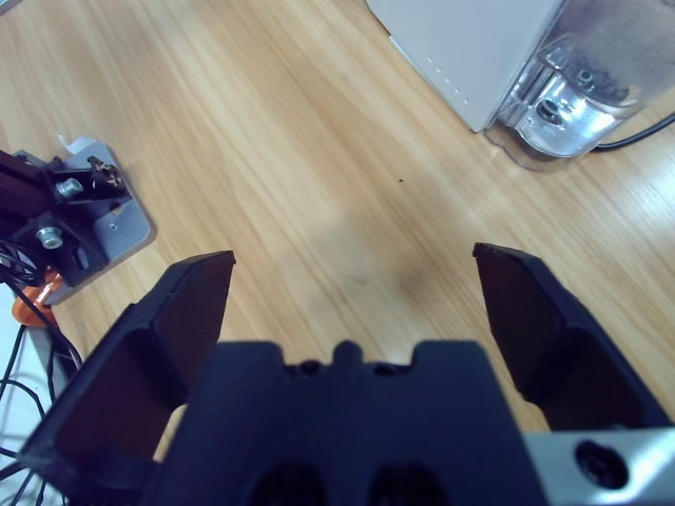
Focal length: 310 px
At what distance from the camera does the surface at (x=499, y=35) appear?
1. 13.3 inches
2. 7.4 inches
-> 2
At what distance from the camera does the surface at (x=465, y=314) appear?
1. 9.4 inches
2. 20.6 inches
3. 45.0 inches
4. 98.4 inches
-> 1
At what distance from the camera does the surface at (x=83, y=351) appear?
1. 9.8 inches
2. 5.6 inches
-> 1
